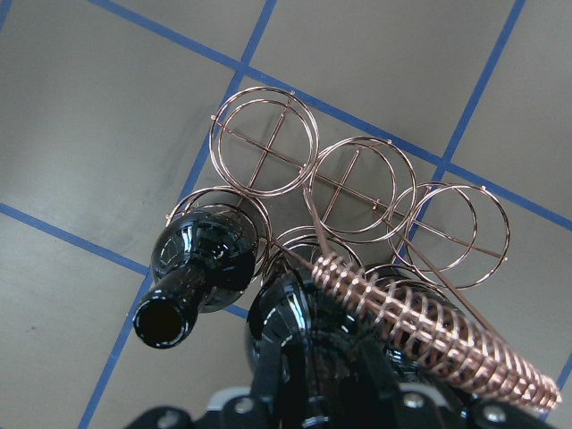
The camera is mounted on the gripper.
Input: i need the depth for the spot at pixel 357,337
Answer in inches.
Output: 6.4 in.
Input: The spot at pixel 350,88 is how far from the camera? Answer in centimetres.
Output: 43.2 cm.
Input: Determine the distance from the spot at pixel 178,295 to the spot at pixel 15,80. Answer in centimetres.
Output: 36.7 cm.
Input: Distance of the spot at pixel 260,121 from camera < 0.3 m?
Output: No.
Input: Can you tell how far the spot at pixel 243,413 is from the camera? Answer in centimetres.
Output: 10.8 cm.
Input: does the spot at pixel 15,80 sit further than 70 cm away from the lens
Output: No.
